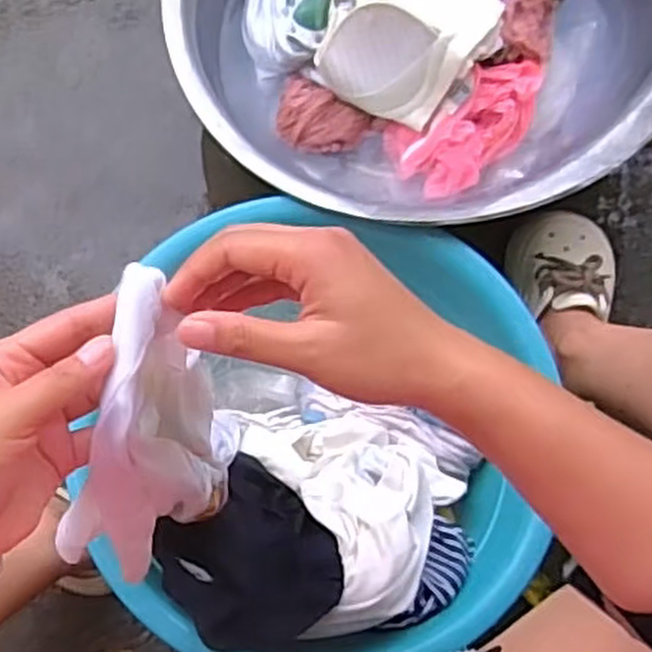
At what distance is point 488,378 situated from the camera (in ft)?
1.125

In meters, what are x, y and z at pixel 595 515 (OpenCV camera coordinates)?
(0.110, 0.081, 0.343)

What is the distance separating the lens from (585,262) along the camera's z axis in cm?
83.6

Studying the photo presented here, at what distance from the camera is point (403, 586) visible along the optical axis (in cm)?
67.2

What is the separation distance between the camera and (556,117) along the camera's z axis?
0.932 metres

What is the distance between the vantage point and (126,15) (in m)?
1.000

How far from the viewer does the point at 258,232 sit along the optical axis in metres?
0.356

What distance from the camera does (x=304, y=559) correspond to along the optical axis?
0.674 m

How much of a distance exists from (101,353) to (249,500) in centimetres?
41.9

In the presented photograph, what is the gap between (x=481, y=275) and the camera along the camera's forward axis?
2.481 ft

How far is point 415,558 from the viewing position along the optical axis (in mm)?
691

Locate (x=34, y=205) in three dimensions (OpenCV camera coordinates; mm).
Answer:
(-363, -146, 944)

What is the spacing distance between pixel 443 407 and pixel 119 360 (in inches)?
5.67

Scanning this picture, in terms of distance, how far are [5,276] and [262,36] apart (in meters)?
0.409

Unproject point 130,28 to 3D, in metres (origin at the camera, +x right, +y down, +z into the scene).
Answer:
(-0.251, -0.367, 0.997)

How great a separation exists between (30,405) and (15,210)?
70.0cm

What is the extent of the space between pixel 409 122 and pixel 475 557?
459mm
